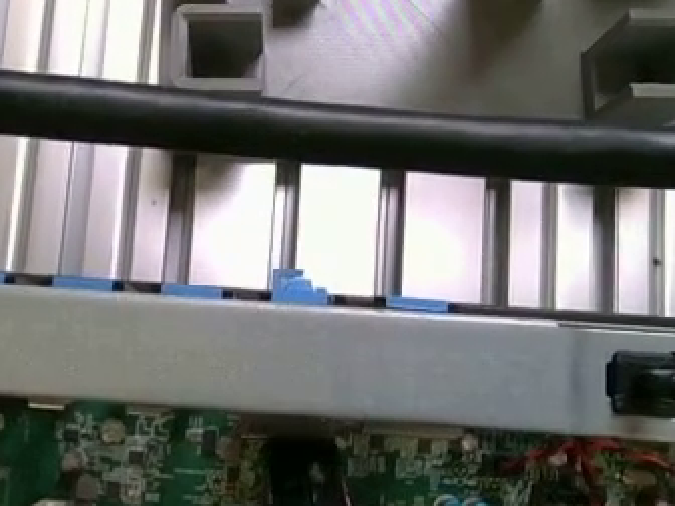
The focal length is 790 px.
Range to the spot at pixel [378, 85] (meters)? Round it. 0.30
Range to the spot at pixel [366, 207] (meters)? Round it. 0.30
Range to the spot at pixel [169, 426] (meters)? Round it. 0.26
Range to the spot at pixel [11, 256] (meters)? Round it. 0.28
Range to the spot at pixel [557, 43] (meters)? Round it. 0.31
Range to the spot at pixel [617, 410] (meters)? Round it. 0.12
